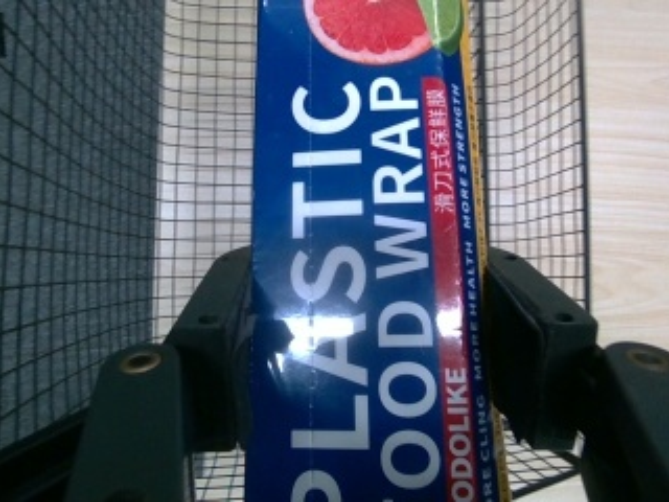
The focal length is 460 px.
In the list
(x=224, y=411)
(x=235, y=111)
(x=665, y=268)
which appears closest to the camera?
(x=224, y=411)

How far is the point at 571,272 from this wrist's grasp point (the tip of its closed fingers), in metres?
0.326

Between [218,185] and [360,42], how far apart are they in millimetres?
283

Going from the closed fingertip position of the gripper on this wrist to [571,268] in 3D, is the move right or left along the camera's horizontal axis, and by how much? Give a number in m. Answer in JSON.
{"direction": "right", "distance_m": 0.189}

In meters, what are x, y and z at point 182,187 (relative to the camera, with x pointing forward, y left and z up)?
(0.346, 0.117, 0.049)

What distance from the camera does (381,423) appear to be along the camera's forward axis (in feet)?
0.241

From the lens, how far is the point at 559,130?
379 millimetres

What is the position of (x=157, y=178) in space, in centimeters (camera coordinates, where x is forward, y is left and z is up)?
(34.5, 13.6, 5.6)

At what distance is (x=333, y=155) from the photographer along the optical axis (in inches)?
3.12

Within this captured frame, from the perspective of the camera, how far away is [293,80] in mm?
82

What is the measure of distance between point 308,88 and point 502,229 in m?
0.324

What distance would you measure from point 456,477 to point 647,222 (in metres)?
0.406

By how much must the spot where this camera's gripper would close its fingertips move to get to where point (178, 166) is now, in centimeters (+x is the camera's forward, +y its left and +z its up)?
(23.2, 12.7, 7.3)

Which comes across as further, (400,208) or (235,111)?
(235,111)

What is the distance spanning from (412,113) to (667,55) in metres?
0.442

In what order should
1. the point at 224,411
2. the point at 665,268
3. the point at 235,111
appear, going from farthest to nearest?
1. the point at 665,268
2. the point at 235,111
3. the point at 224,411

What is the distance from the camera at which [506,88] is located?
1.233ft

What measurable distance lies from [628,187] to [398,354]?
1.310ft

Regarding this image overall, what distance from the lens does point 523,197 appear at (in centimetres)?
37.5

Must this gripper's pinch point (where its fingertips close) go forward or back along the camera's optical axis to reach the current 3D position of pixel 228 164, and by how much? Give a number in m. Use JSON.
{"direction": "forward", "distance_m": 0.237}

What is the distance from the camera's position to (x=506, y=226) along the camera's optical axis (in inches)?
14.69

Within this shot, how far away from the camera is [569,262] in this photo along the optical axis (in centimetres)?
37.9

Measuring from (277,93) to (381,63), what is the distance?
0.020 metres

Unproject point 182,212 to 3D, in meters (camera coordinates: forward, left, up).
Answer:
(0.345, 0.117, 0.030)

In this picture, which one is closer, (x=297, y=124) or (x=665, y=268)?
(x=297, y=124)

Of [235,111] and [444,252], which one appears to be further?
[235,111]

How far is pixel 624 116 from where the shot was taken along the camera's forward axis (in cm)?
38.9
